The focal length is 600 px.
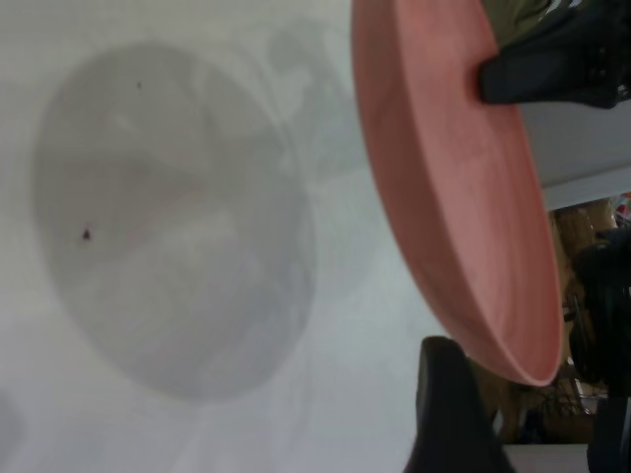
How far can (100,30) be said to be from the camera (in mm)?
315

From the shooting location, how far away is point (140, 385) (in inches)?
11.50

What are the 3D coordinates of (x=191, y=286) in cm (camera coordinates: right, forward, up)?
(-7.1, 32.9, -2.3)

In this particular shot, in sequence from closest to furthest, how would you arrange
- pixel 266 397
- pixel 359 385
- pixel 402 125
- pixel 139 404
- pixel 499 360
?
1. pixel 402 125
2. pixel 499 360
3. pixel 139 404
4. pixel 266 397
5. pixel 359 385

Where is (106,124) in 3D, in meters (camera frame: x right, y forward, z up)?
(-0.108, 0.306, 0.060)

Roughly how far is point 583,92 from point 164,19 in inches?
9.18

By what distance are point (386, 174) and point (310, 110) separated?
0.288 metres

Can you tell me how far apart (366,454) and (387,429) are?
0.111 feet

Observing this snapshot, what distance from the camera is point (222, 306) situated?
34.3cm

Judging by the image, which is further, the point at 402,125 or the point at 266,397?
the point at 266,397

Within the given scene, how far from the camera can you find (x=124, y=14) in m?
0.330

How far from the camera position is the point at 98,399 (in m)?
0.274

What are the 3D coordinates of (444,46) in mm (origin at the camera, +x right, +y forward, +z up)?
(57, 286, 93)

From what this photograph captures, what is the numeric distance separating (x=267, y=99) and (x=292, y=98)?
0.028 m

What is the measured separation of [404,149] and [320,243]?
264 millimetres

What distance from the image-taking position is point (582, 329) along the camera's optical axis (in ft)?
7.360

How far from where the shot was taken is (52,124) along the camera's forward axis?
0.929 ft

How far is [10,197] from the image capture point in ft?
0.855

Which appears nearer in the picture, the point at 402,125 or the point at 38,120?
the point at 402,125

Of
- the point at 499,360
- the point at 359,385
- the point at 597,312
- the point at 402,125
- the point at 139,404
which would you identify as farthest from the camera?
the point at 597,312

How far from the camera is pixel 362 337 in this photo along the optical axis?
446mm
